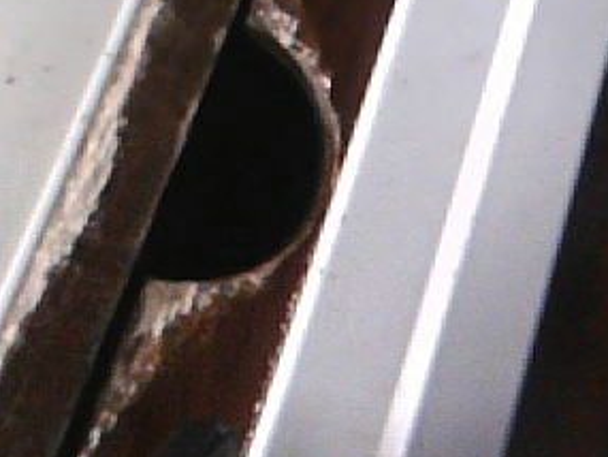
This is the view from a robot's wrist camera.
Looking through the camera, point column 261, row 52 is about 164 millimeters away.
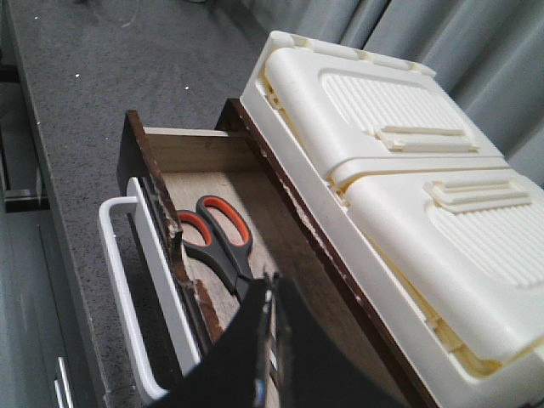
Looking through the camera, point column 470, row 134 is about 411 millimeters away.
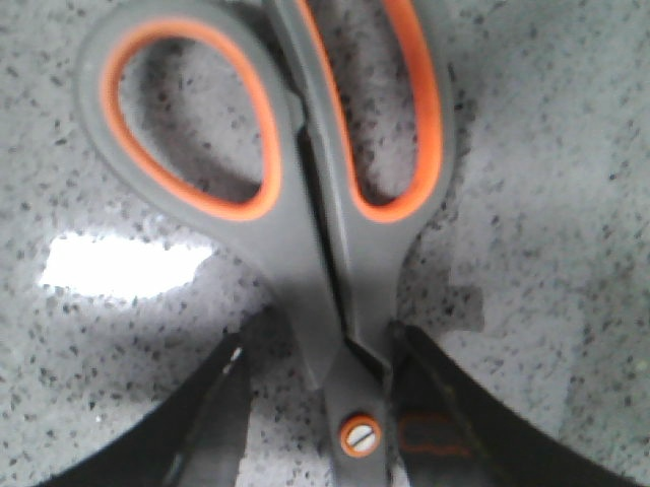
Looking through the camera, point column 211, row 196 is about 122 millimeters away.
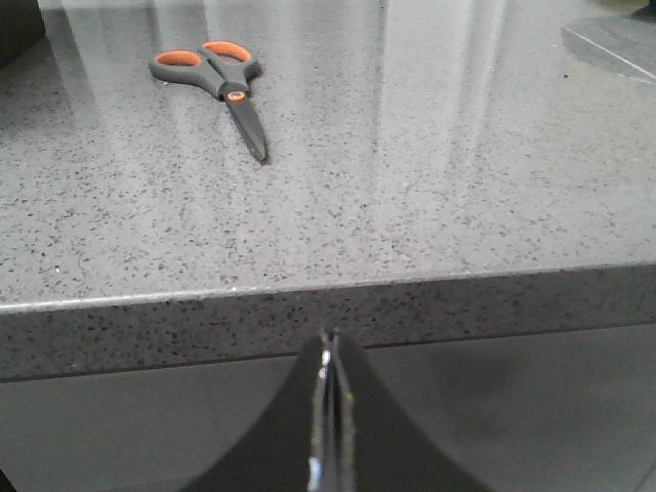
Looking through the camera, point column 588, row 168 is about 276 millimeters away.
